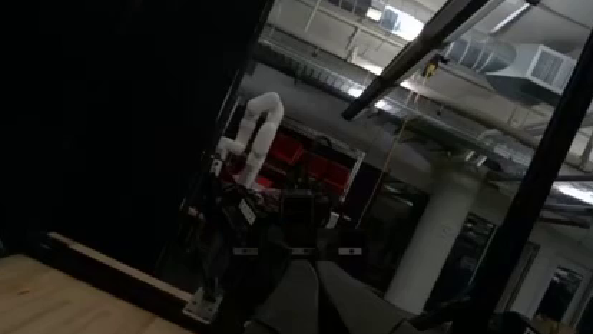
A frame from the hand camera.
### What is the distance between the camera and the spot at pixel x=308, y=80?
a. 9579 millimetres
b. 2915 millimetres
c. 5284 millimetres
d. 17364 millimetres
c

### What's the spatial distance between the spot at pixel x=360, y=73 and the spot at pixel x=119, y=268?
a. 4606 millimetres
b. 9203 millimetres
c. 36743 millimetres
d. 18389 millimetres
a

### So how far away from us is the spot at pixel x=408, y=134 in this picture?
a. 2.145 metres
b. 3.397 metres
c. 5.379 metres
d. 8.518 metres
c

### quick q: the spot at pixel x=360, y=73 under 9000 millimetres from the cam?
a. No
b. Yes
b

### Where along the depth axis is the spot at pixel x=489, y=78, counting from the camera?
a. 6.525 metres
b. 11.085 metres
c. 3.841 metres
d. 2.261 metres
c

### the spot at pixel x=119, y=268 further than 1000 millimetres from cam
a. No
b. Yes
a

